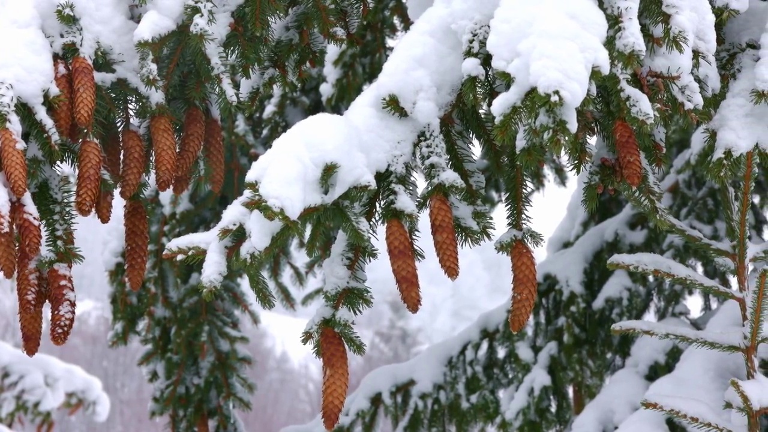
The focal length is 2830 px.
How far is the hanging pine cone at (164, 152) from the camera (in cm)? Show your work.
Endpoints: (160, 114), (168, 188)
Real size ≈ 9.2 cm
Size in the image = √((168 - 160)² + (188 - 114)²) = 74 px
Distance from the camera = focal length × real size / size in the image = 2830 × 9.2 / 74 = 351.8 cm
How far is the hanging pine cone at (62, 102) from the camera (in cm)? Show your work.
Endpoints: (62, 59), (62, 136)
Real size ≈ 9.4 cm
Size in the image = 136 - 59 = 77 px
Distance from the camera = focal length × real size / size in the image = 2830 × 9.4 / 77 = 345.5 cm
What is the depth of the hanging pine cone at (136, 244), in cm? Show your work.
Endpoints: (134, 197), (137, 290)
Real size ≈ 11.5 cm
Size in the image = √((137 - 134)² + (290 - 197)²) = 93 px
Distance from the camera = focal length × real size / size in the image = 2830 × 11.5 / 93 = 349.9 cm
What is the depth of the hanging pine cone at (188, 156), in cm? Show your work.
Endpoints: (196, 106), (178, 194)
Real size ≈ 11.5 cm
Size in the image = √((196 - 178)² + (194 - 106)²) = 90 px
Distance from the camera = focal length × real size / size in the image = 2830 × 11.5 / 90 = 361.6 cm
